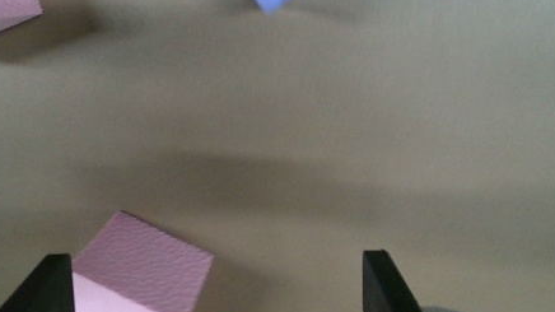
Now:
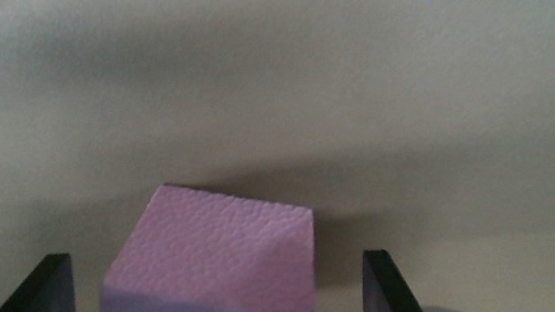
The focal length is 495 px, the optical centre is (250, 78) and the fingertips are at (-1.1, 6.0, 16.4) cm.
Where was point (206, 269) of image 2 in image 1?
[132, 276]
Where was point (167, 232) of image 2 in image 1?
[114, 246]
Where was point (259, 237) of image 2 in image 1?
[171, 265]
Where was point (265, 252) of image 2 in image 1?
[172, 276]
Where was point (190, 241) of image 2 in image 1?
[127, 256]
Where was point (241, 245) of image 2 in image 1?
[158, 267]
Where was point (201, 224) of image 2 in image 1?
[137, 246]
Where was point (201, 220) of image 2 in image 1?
[138, 244]
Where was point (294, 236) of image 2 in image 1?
[194, 271]
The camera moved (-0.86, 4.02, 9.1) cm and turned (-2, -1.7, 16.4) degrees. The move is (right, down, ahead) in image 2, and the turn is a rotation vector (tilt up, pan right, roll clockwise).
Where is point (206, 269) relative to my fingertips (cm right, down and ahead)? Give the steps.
In image 1: (132, 276)
Lens distortion: small, but the parallax is too slight for a reliable depth
Depth ≈ 14.7 cm
Right of the camera = (x − centre x) × depth ÷ focal length = (206 − 250) × 14.7 ÷ 495 = -1.3 cm
Down from the camera = (y − centre y) × depth ÷ focal length = (269 − 78) × 14.7 ÷ 495 = 5.7 cm
Offset = (right, down, depth) − fingertips = (-1.3, 5.7, 14.7) − (-1.1, 6.0, 16.4) = (-0.2, -0.3, -1.7) cm
Would the fingertips close on that exact spot? yes
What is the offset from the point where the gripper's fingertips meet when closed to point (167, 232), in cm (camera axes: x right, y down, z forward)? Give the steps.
In image 1: (114, 246)
Lens distortion: small
With the camera's turn undone = (114, 246) rotated by (2, 1.7, -16.4) degrees = (180, 255)
Disparity in y = 255 − 232 = 23 px
Pixels from centre = 255 − 78 = 177 px
Depth = (focal length × move down − pixels from centre × move ahead) ÷ disparity = (495 × 4.02 − 177 × 9.1) ÷ 23 = (1989.9 − 1610.7) ÷ 23 = 379.2 ÷ 23 = 16.5 cm
Right of the camera = (x − centre x) × depth ÷ focal length = (167 − 250) × 16.5 ÷ 495 = -2.8 cm
Down from the camera = (y − centre y) × depth ÷ focal length = (232 − 78) × 16.5 ÷ 495 = 5.1 cm
Offset = (right, down, depth) − fingertips = (-2.8, 5.1, 16.5) − (-1.1, 6.0, 16.4) = (-1.7, -0.9, 0.1) cm
Would the fingertips close on that exact spot? yes
